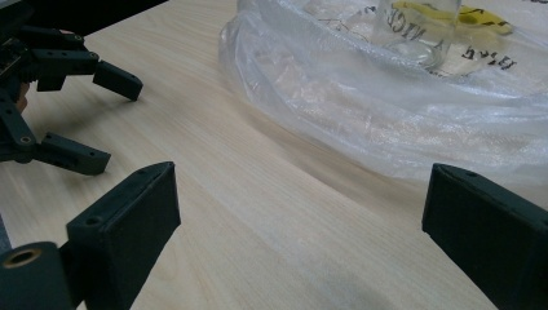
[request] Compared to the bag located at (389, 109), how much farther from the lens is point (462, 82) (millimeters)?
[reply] 32 mm
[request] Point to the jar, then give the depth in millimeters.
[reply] (418, 31), 226 mm
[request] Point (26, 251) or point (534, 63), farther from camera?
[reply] point (534, 63)
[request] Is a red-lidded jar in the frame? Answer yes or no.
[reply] no
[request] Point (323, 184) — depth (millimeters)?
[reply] 185 mm
